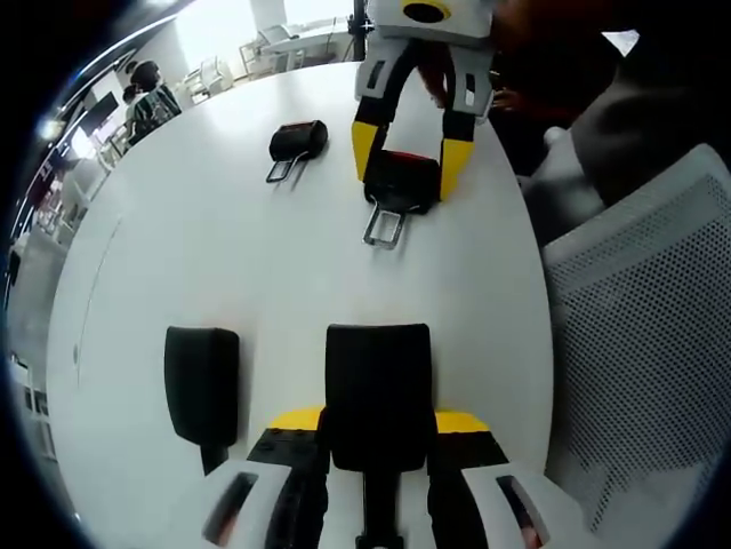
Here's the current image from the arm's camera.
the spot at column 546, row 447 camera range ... 10.5 cm
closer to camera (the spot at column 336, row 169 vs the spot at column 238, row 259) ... the spot at column 238, row 259
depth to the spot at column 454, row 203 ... 17.3 cm
